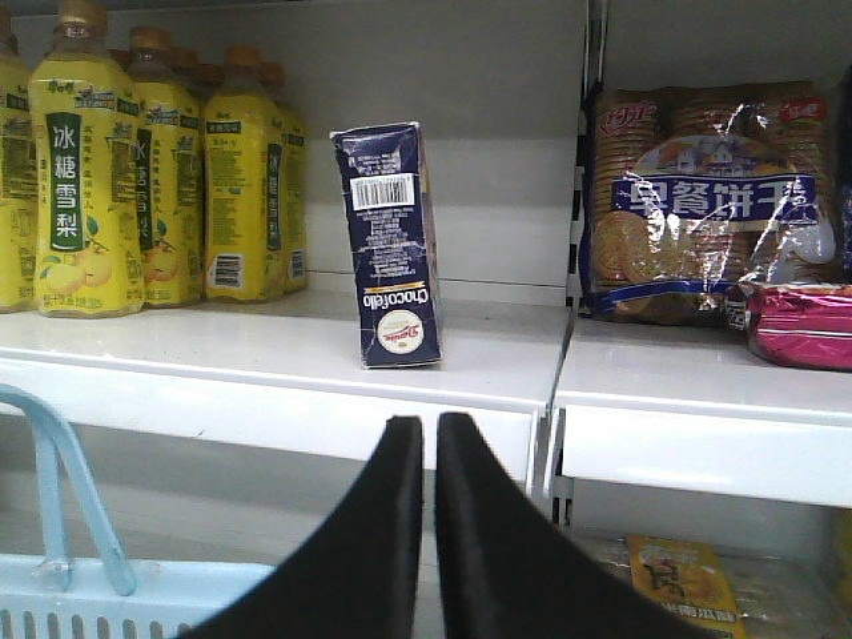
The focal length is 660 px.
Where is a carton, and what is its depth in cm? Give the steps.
Position in the image: (393, 240)
Edge pixels: (375, 126), (408, 366)
Span in pixels = sqrt((408 - 375)^2 + (366 - 126)^2) = 242 px
True span ≈ 12.0 cm
Depth = focal length * true span / span in pixels = 660 * 12.0 / 242 = 32.7 cm
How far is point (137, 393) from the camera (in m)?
0.329
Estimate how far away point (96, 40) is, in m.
0.457
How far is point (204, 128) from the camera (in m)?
0.545
